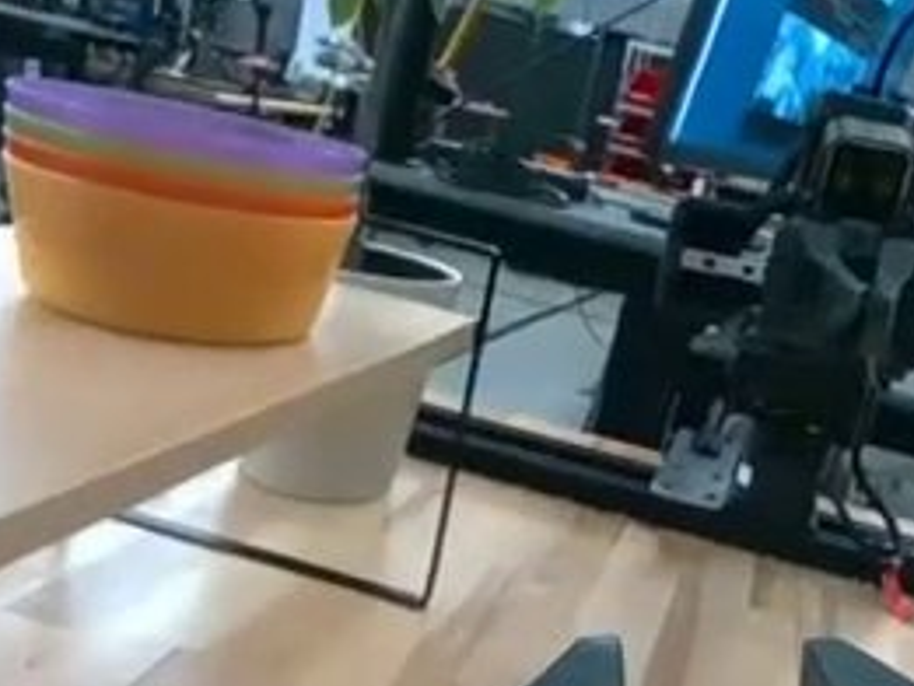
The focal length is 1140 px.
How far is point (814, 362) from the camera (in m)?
0.710
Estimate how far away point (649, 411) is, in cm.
116.7
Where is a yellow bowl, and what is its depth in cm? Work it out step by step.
Pixel: (155, 267)
Edges: (16, 234), (326, 291)
Size in the image = sqrt((326 - 16)^2 + (291 - 234)^2) = 315 px
Physical size ≈ 9.8 cm
Distance = focal length * physical size / size in the image = 1140 * 9.8 / 315 = 35.5 cm
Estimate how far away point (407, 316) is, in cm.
49.0
